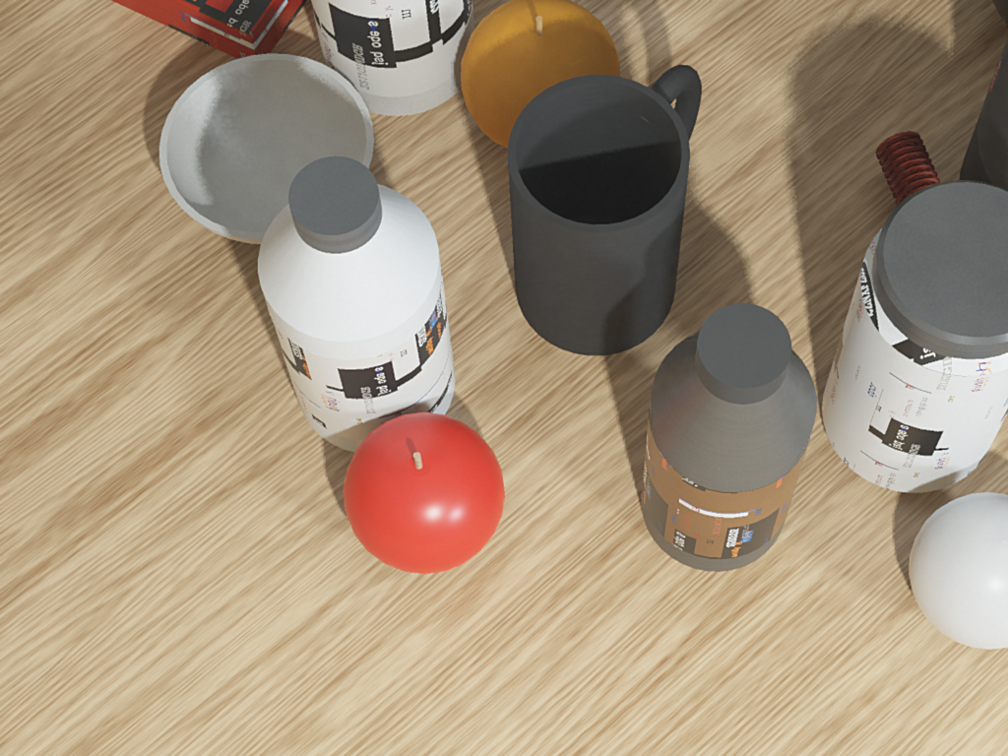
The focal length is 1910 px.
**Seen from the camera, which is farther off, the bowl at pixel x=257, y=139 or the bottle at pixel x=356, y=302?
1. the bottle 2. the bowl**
2.

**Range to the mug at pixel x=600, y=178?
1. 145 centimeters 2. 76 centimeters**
2.

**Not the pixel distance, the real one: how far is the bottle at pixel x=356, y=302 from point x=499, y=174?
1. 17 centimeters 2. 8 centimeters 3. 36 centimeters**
1.

